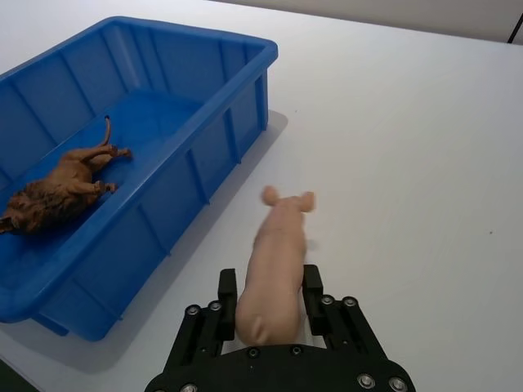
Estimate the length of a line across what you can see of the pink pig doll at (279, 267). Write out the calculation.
Real size ≈ 2.8 cm
Edge pixels: (248, 264), (302, 270)
Size in pixels = √((302 - 248)² + (270 - 264)²) = 54 px
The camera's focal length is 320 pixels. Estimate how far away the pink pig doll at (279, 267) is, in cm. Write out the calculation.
Depth = focal length × real size / size in pixels = 320 × 2.8 / 54 = 16.6 cm
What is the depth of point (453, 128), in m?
0.282
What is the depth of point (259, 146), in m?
0.281
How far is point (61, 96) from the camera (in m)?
0.277
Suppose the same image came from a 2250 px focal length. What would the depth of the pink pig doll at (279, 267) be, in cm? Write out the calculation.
Depth = focal length × real size / size in pixels = 2250 × 2.8 / 54 = 116.7 cm
